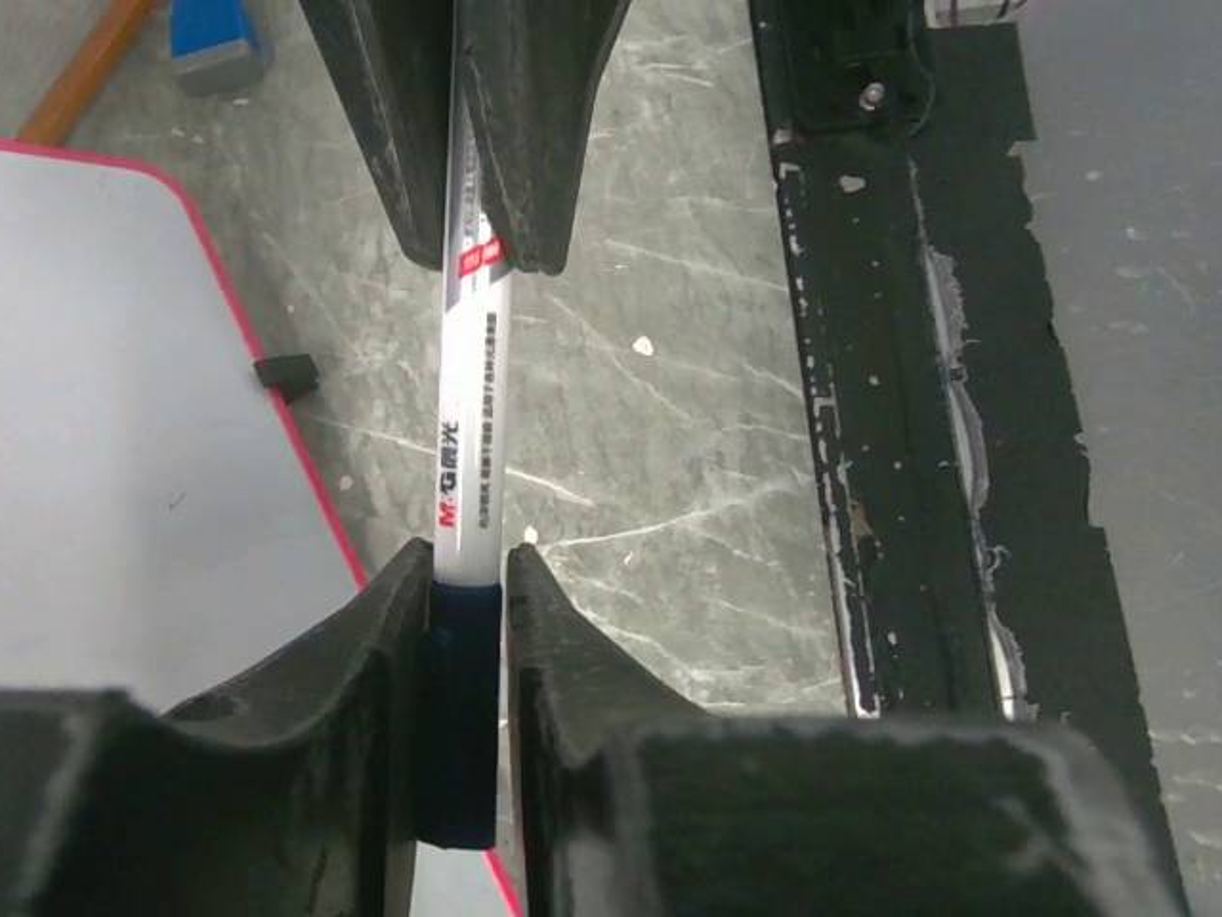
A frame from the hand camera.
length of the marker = 9.7 centimetres
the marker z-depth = 11.7 centimetres
